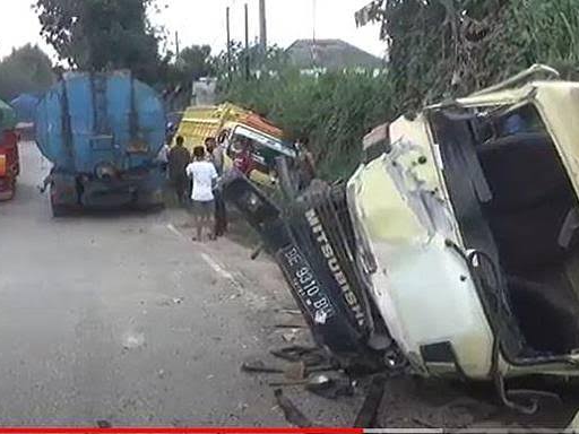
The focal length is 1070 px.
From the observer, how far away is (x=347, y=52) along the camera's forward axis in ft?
151

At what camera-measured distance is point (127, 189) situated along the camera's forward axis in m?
21.0

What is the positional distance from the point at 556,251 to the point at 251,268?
6790 millimetres

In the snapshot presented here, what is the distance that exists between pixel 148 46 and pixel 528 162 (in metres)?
34.4

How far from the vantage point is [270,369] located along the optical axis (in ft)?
24.6

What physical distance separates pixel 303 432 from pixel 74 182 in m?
15.9

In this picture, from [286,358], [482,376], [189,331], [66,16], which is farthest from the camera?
[66,16]

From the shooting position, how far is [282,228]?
680 cm

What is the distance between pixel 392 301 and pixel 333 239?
89 cm

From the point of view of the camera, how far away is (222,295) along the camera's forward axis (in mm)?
11120

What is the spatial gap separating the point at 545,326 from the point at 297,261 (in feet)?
5.06

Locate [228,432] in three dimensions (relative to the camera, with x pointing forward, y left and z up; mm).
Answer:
(6041, 342, -1217)

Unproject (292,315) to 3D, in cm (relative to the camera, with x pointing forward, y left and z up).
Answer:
(957, -3, -88)

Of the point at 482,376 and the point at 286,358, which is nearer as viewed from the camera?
the point at 482,376

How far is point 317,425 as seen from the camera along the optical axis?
239 inches

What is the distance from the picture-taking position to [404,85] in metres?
16.2

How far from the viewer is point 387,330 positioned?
6138 millimetres

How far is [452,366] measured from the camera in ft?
18.5

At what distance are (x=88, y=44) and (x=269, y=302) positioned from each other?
2948 centimetres

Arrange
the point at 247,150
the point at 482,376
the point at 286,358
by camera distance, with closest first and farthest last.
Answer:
the point at 482,376 → the point at 286,358 → the point at 247,150

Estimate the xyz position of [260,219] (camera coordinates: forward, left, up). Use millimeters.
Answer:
(6962, 188, -18)

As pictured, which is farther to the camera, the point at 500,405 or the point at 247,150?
the point at 247,150

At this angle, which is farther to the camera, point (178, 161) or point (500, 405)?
point (178, 161)
